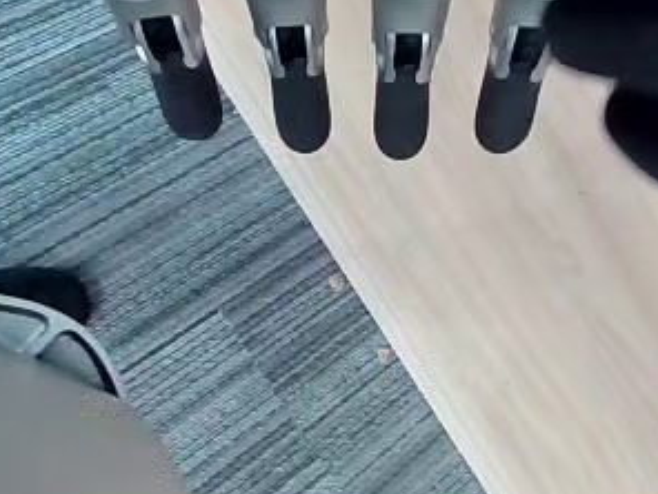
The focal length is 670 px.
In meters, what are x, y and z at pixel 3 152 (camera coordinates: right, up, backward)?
(-0.262, 0.076, -0.573)

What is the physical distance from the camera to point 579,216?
0.632 meters

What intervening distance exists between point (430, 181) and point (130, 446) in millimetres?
479

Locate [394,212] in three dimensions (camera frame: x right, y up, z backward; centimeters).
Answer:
(5.9, 3.0, -58.7)

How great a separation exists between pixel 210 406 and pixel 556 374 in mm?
313

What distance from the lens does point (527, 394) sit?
0.597 m

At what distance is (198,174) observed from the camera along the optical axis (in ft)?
2.014

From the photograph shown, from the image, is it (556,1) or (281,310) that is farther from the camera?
(281,310)

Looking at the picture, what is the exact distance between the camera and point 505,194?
61.4 centimetres

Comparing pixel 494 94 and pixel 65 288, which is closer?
pixel 494 94

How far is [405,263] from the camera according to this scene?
0.584 metres

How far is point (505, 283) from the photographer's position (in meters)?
0.604

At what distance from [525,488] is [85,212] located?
455 millimetres

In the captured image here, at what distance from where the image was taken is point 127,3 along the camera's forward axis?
0.119 m

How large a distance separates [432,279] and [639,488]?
11.23 inches

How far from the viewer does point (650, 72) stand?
47mm

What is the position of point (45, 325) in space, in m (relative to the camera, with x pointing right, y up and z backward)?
(-0.079, -0.022, -0.196)

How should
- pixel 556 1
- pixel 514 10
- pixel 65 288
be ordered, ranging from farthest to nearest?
pixel 65 288 → pixel 514 10 → pixel 556 1

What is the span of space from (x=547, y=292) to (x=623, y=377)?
0.113 m

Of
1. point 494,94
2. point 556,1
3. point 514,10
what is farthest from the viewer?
point 494,94

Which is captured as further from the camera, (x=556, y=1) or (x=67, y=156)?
(x=67, y=156)

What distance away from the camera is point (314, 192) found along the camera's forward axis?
1.938 feet

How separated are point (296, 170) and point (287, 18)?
46.1cm
